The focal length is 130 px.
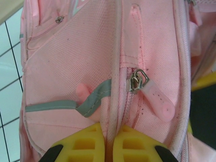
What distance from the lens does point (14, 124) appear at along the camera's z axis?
0.35 metres

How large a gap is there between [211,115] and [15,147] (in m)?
0.43

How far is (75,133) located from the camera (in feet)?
0.25

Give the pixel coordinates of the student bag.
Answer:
(67, 67)

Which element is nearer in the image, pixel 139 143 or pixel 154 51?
pixel 139 143

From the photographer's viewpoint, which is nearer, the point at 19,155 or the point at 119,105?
the point at 119,105

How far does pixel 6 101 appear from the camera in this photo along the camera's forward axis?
1.222ft

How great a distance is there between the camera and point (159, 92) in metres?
0.09

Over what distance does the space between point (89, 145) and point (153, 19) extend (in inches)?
3.85

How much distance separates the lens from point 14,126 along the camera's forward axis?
353mm

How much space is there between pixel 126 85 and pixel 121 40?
29mm

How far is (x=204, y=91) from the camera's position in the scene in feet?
0.29

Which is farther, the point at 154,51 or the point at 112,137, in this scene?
the point at 154,51

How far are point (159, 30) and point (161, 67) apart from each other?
29 millimetres

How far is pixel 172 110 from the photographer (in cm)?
8.6

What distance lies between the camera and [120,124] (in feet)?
0.26

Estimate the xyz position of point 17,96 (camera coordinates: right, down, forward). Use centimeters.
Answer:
(-24.6, 4.0, 36.1)

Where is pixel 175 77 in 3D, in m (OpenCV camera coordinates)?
(0.046, -0.003, 0.091)
